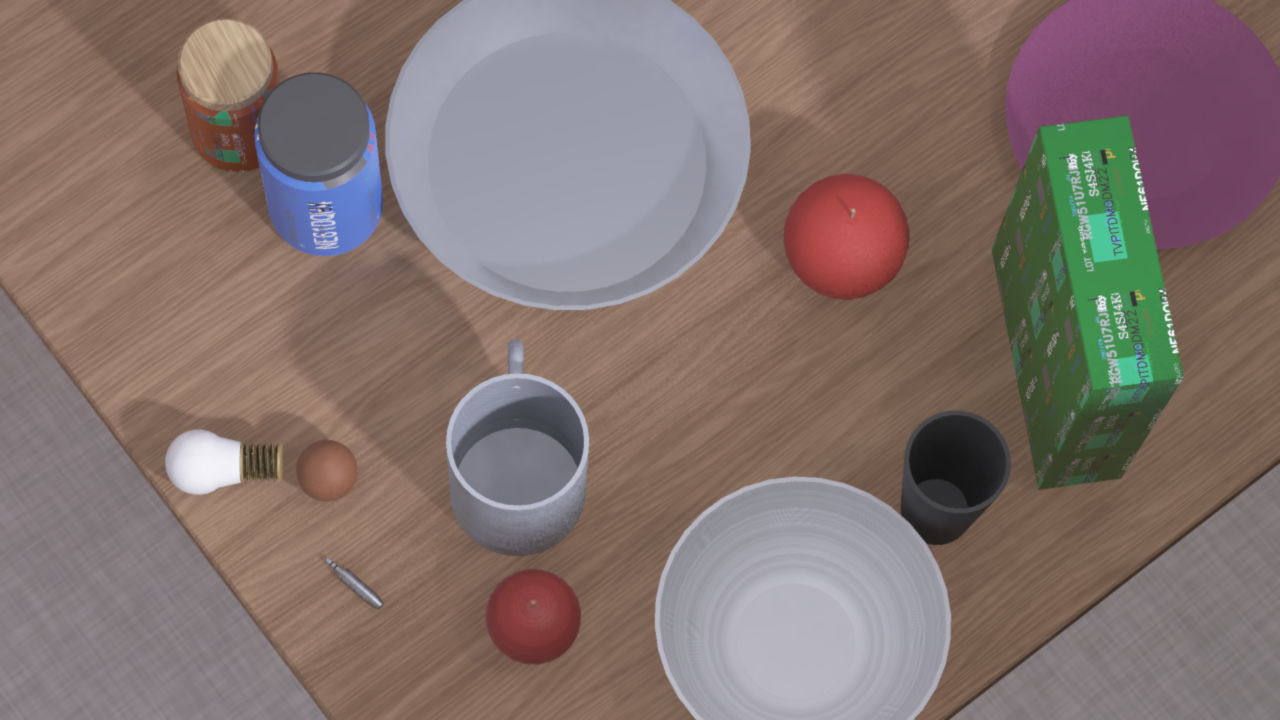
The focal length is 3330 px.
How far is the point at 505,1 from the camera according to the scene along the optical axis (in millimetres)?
2223

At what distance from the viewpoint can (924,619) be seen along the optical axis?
2096 mm

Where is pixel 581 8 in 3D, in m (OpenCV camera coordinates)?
(-0.039, -0.236, 2.236)

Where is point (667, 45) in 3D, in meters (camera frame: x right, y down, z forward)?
(0.018, -0.211, 2.232)

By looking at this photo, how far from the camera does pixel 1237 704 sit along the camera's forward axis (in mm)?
2882

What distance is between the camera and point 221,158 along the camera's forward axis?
7.178ft

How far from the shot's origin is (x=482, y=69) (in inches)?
88.16

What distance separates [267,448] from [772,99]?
0.42 metres

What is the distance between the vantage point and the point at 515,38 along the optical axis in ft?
7.36

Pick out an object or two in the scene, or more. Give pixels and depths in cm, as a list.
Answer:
- plug (357, 585): 212.0 cm
- plate (1170, 98): 225.0 cm

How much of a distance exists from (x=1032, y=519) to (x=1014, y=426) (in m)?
0.06

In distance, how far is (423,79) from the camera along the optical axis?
2.21 metres

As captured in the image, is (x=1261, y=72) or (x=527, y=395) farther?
(x=1261, y=72)

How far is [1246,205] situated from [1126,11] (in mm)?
159

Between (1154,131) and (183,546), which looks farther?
(183,546)

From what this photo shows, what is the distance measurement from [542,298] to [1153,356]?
1.371ft

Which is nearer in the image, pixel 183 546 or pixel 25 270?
pixel 25 270

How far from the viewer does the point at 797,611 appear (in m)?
2.13
